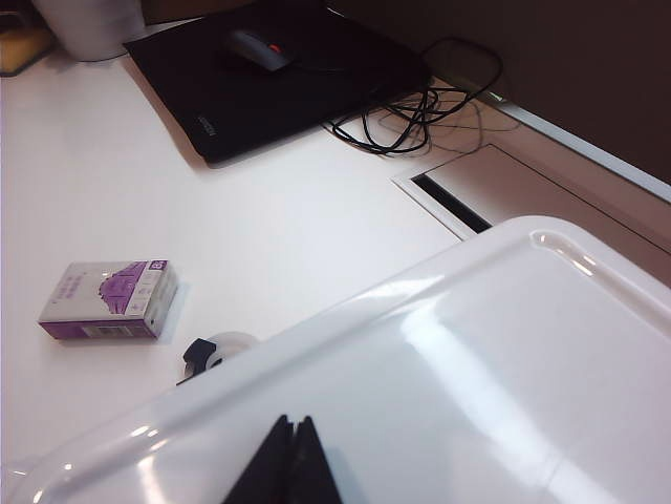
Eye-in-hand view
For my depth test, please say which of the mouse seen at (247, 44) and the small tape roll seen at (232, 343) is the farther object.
mouse
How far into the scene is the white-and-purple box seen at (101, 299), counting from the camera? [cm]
32.8
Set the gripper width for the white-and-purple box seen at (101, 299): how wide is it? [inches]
2.2
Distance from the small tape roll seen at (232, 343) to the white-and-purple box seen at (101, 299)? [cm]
9.8
